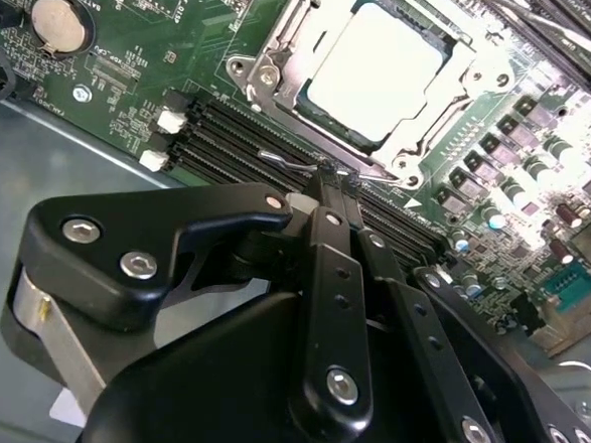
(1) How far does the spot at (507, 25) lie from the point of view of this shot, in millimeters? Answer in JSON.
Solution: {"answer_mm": 150}
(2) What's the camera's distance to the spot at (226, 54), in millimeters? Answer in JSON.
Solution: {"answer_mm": 162}
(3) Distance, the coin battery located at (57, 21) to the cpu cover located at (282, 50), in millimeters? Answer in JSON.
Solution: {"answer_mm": 87}
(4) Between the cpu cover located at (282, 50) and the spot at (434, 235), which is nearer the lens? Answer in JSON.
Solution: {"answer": "cpu cover located at (282, 50)"}
